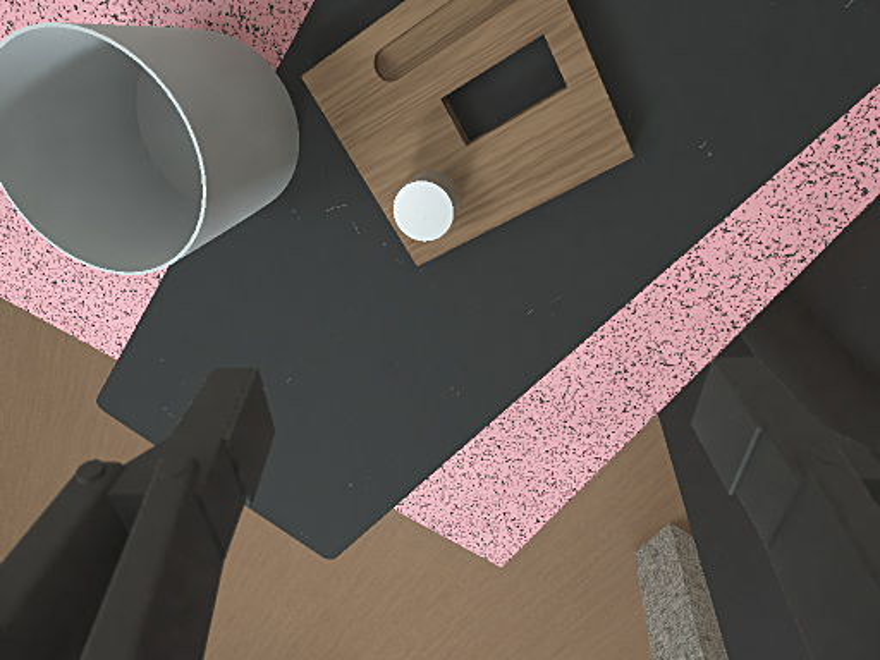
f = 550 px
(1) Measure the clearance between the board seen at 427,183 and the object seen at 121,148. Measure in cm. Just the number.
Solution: 1.9
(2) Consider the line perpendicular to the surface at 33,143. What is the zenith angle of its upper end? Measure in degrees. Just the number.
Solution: 90
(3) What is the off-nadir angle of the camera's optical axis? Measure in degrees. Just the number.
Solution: 29
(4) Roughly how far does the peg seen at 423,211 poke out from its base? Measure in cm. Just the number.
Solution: 2.7
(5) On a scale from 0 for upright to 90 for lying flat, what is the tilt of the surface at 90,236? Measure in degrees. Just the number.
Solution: 0
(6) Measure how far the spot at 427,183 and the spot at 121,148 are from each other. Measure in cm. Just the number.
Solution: 20.4
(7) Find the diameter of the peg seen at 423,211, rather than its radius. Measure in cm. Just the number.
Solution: 3.5
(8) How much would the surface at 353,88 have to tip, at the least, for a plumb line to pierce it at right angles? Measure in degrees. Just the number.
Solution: 0
